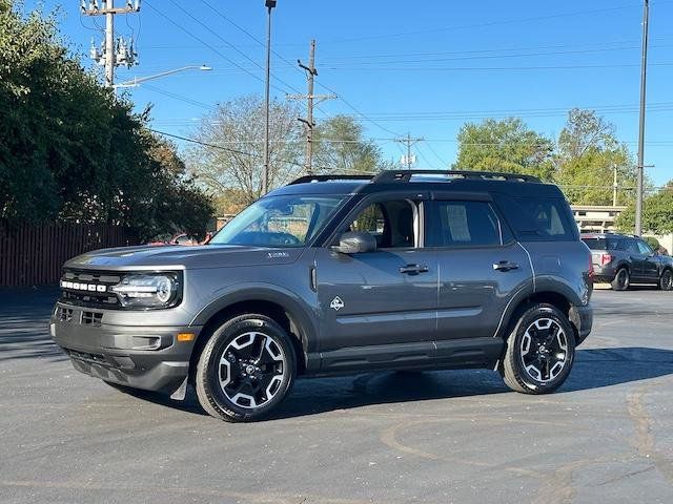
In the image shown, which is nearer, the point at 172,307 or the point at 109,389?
the point at 172,307

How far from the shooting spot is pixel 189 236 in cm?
2884

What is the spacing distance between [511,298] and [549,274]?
54cm

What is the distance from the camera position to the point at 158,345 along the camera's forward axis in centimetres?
610

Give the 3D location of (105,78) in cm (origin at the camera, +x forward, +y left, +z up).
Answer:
(2666, 741, 559)

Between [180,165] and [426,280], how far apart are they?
26052mm

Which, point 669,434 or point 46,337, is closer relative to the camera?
point 669,434

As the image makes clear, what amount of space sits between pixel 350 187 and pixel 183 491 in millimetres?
3308

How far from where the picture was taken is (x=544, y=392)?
7.89m

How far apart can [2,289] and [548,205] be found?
15254mm

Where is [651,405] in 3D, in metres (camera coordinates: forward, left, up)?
(7.57, -2.87, -1.41)

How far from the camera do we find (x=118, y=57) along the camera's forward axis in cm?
3553

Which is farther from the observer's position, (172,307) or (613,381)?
(613,381)

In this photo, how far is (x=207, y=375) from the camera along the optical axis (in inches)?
247

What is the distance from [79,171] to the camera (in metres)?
20.4

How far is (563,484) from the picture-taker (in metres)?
5.13

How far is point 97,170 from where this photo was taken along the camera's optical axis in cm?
2042

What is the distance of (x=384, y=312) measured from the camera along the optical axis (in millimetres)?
6941

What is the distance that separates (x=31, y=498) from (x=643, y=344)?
31.1 ft

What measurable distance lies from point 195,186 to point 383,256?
2331 centimetres

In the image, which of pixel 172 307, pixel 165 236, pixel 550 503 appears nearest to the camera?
pixel 550 503

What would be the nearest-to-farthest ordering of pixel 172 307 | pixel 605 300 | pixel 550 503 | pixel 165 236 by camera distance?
1. pixel 550 503
2. pixel 172 307
3. pixel 605 300
4. pixel 165 236

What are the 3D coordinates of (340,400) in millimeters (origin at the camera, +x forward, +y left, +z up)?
(7520, -33, -1348)
